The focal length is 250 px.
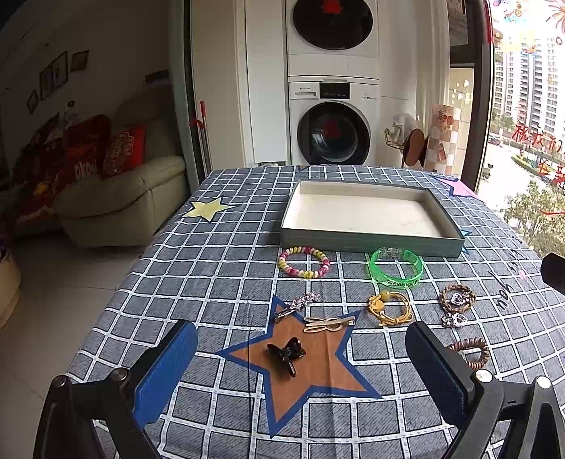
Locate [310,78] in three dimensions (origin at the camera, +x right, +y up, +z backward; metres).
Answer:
(0.161, 0.974, -1.375)

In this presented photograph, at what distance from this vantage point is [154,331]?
25.3 centimetres

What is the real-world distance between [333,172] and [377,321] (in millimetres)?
495

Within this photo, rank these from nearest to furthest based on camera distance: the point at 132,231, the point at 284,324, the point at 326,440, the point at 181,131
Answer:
the point at 326,440 → the point at 284,324 → the point at 132,231 → the point at 181,131

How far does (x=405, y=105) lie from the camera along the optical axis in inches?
56.28

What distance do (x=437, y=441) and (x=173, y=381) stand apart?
0.216m

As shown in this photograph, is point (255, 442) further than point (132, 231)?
No

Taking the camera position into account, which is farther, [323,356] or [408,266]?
[408,266]

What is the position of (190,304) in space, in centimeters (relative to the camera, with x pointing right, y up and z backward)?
(-11.8, -9.3, -28.9)

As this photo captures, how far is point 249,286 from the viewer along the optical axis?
31.0 centimetres

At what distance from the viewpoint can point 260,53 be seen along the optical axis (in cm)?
131.9

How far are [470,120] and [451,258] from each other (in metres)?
1.261

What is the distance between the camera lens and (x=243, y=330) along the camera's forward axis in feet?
0.831

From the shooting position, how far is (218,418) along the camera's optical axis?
168 millimetres

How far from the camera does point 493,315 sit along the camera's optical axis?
0.716 feet

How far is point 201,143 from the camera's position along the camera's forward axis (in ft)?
4.378

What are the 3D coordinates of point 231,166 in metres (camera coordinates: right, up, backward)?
(-0.302, 0.372, -1.412)

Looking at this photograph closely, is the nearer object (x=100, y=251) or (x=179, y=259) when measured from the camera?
(x=179, y=259)

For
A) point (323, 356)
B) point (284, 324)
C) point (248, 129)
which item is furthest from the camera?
point (248, 129)

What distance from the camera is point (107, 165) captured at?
144.8 centimetres

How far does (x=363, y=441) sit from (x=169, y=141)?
174.0 centimetres

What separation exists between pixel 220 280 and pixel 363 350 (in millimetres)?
203

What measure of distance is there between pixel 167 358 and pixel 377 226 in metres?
0.397
